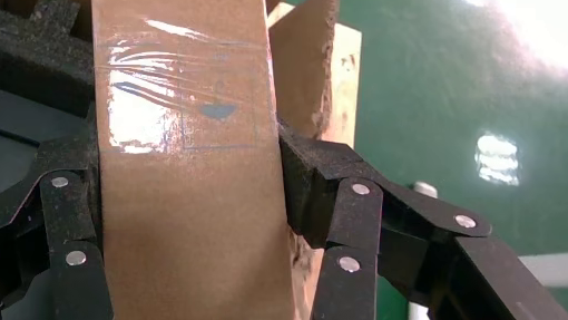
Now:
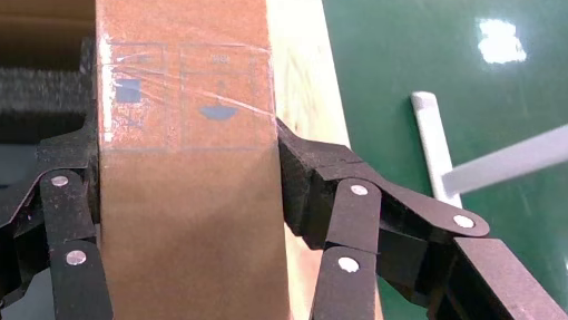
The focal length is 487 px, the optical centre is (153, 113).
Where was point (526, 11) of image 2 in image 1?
[540, 138]
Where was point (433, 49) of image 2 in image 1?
[446, 147]
